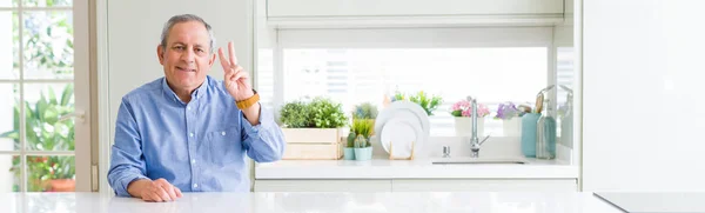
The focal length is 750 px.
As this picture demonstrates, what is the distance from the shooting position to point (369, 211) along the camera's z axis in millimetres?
1648

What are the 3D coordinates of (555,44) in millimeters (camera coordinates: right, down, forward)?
(979, -301, 3625)

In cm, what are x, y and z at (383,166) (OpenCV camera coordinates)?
(13, 25, 315)

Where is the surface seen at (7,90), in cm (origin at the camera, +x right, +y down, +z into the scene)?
(-163, -8, 354)

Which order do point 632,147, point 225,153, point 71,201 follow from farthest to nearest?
point 632,147, point 225,153, point 71,201

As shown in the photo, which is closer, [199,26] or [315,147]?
[199,26]

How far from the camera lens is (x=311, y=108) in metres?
3.47

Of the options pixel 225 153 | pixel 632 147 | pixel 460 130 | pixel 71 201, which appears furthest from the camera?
pixel 460 130

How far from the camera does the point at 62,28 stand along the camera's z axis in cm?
353

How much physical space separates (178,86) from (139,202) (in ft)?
1.35

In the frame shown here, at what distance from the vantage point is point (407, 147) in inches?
138

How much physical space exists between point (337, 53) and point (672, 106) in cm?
160

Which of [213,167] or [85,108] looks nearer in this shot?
[213,167]

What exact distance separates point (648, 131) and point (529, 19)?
2.32ft

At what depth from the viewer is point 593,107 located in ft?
10.3

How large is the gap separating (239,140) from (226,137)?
4 cm

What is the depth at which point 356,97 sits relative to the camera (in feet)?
12.7

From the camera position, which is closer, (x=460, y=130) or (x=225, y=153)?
(x=225, y=153)

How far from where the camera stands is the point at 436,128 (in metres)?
3.83

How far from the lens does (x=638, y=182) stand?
123 inches

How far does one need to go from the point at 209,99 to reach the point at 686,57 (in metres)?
2.02

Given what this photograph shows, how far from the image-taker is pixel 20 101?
11.6 feet

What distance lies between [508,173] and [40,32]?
224 centimetres
